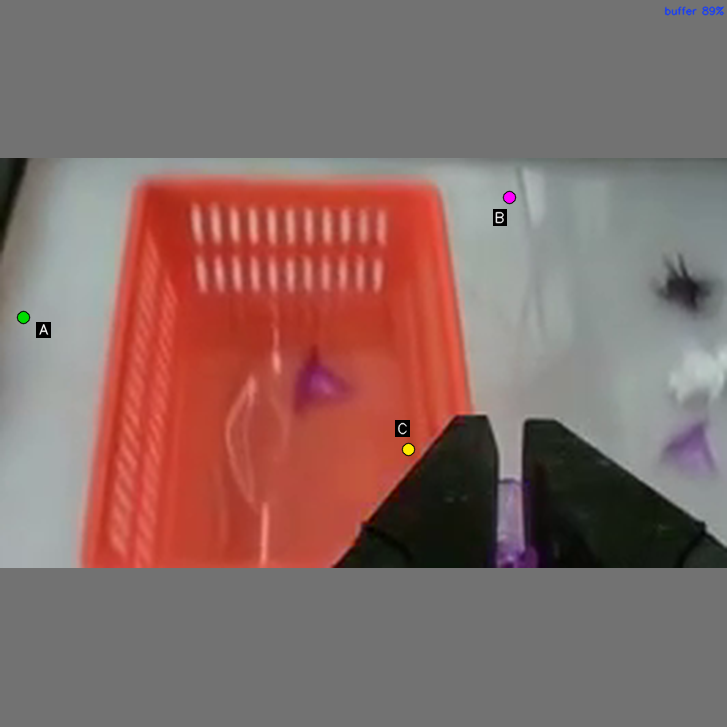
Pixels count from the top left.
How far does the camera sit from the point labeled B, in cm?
roughly 41.6 cm
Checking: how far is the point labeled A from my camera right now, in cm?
roughly 36.0 cm
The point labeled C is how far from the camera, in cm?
roughly 33.3 cm
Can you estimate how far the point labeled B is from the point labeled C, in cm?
roughly 14.8 cm
